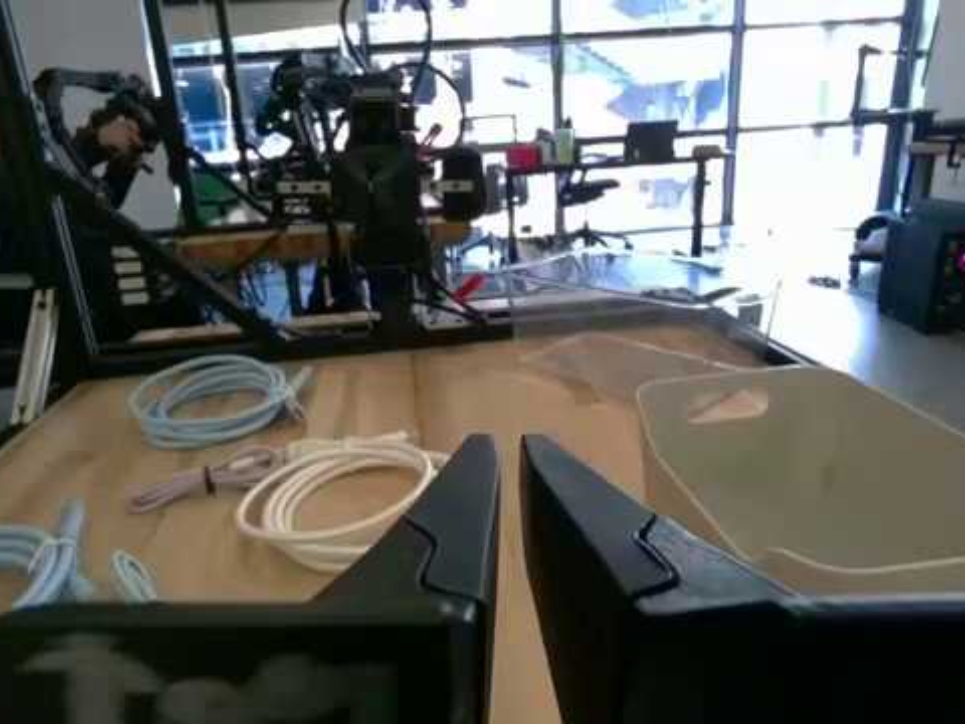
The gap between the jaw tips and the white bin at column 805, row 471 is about 39.0 cm.
